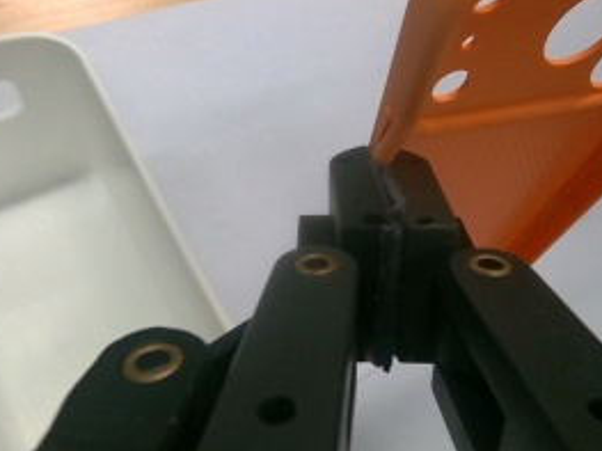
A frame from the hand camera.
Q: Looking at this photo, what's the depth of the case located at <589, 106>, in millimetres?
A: 118
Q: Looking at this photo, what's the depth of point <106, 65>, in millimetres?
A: 342
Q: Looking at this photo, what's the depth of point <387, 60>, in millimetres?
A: 397
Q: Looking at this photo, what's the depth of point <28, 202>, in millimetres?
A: 283
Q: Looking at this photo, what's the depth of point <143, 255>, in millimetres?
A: 278
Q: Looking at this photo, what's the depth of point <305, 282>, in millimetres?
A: 76
